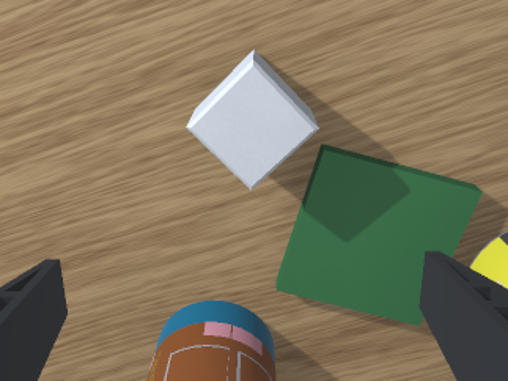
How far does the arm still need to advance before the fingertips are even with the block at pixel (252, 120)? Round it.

2 inches

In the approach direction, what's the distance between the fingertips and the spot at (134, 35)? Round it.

3 inches

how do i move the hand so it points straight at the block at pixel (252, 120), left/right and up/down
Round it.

0 inches right / 1 inch up

